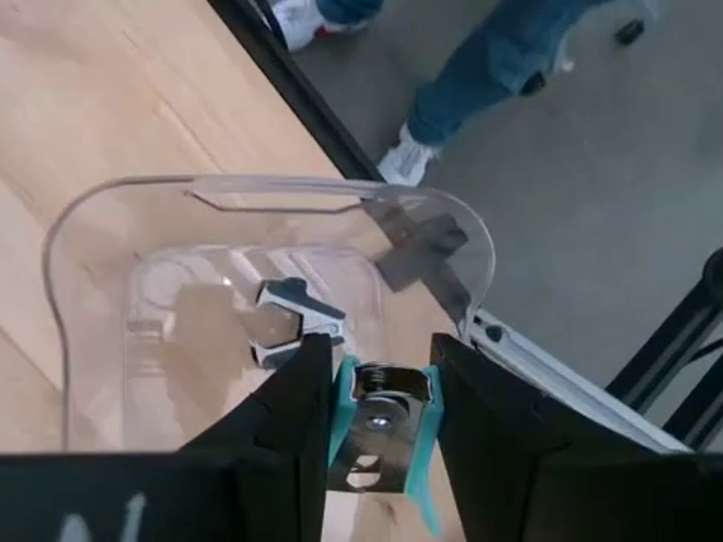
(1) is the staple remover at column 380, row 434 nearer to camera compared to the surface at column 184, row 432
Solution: yes
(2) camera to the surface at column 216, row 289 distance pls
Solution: around 27.2 centimetres
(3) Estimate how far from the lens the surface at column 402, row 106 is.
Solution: around 121.6 centimetres
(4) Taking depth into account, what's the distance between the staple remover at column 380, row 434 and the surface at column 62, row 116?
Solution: around 25.8 centimetres
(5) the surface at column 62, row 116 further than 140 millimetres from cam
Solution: yes
